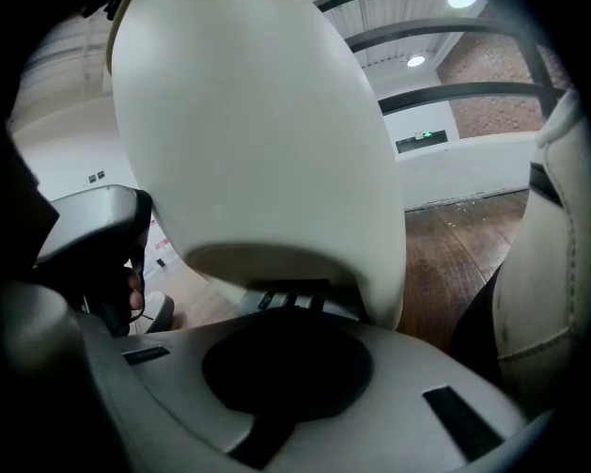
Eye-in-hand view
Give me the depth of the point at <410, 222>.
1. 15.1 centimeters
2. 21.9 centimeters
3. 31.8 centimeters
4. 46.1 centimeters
2
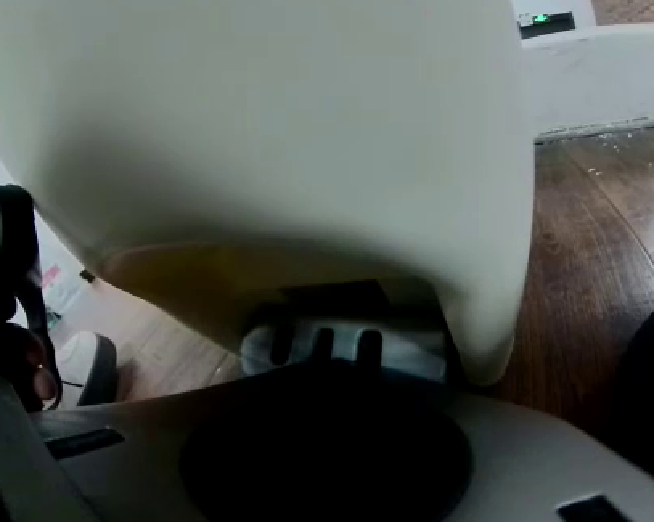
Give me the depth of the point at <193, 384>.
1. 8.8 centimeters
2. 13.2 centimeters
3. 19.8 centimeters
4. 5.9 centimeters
3
